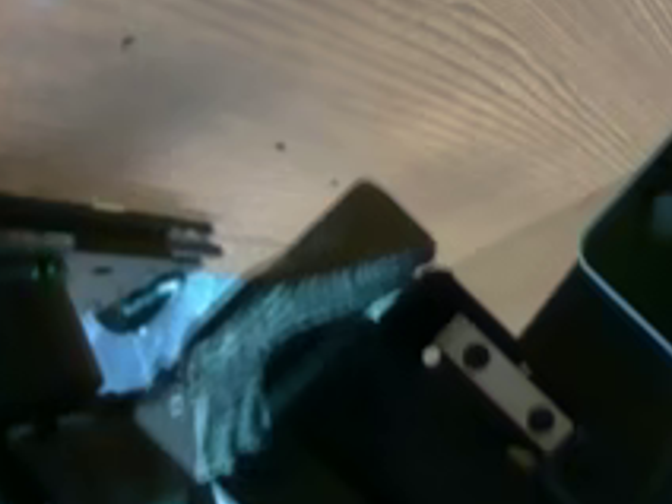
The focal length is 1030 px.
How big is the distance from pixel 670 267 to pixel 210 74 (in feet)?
0.921

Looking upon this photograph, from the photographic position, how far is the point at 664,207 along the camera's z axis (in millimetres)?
211

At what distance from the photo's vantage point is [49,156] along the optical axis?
0.472 metres

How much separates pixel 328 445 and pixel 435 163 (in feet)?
1.499

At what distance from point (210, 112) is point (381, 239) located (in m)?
0.302

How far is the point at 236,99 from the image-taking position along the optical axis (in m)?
0.485

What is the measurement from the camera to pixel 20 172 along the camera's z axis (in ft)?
1.559

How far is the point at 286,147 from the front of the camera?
0.558 metres

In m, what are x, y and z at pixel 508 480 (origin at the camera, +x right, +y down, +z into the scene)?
(0.037, 0.050, 0.220)

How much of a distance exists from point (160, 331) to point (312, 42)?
0.257m

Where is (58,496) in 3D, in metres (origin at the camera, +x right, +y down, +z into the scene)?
(-0.102, 0.093, 0.415)

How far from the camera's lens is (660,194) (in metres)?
0.212

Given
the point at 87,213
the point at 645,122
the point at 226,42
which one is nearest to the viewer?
the point at 226,42

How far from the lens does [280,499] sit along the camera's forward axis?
21.9 centimetres

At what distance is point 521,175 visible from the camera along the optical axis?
78.1cm

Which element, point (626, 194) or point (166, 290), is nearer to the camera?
point (626, 194)

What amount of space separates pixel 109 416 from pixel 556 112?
0.348 meters

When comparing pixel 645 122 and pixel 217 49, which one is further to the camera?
pixel 645 122

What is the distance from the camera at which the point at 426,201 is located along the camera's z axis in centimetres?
74.5

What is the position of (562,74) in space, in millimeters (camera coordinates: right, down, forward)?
(132, -104, 602)

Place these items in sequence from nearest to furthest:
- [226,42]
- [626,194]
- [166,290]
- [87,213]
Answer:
[626,194], [226,42], [87,213], [166,290]

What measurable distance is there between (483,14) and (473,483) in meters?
0.316
